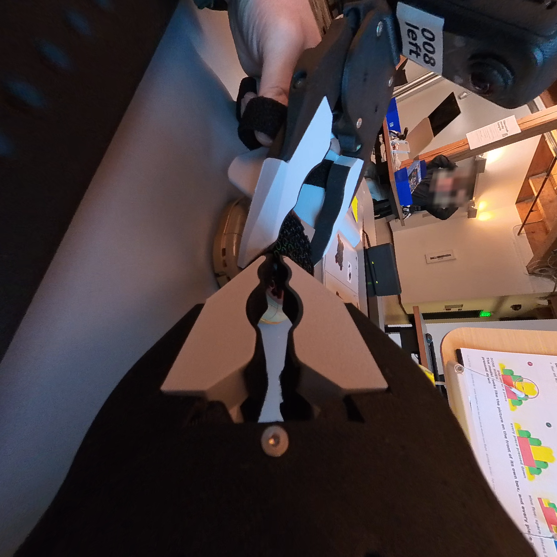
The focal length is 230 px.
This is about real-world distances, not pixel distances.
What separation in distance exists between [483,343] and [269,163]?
0.497 metres

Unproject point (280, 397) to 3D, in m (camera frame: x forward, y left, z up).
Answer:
(0.196, -0.001, -0.100)

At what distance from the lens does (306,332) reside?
0.269ft

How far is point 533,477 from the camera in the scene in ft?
1.083

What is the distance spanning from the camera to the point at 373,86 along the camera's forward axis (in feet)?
0.477

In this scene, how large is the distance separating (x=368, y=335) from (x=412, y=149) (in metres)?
2.708

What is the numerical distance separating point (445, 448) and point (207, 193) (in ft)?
0.556

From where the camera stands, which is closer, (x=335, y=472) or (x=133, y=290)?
(x=335, y=472)

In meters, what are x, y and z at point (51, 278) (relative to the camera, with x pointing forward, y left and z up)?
(0.087, 0.085, 0.000)

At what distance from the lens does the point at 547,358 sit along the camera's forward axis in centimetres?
38.3

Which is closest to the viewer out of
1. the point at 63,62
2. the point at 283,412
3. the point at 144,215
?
the point at 63,62

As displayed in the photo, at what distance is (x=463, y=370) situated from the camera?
0.387 metres

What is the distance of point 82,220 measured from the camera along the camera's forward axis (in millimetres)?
98

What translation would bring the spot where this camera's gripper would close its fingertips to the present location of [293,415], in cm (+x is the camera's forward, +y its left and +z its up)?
(5.3, -1.5, -13.4)

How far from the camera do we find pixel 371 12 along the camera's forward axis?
0.385ft

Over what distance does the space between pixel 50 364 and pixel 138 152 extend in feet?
0.347

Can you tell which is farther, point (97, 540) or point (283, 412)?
point (283, 412)

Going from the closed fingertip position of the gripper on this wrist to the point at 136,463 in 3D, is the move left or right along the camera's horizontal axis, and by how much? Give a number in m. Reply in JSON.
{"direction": "left", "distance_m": 0.027}

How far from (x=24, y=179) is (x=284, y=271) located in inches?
3.84

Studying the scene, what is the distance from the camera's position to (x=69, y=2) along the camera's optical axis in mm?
88

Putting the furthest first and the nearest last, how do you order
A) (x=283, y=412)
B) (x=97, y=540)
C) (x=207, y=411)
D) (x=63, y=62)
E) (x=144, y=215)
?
1. (x=283, y=412)
2. (x=144, y=215)
3. (x=63, y=62)
4. (x=207, y=411)
5. (x=97, y=540)

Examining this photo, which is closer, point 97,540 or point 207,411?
point 97,540

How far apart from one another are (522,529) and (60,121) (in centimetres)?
60.4

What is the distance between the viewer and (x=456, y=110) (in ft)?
6.074

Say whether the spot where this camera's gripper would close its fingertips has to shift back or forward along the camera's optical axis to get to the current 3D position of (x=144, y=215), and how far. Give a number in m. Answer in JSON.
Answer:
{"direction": "back", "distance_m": 0.032}

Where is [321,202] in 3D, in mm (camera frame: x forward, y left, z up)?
(200, -36, 65)

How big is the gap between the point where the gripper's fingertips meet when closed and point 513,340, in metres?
0.495
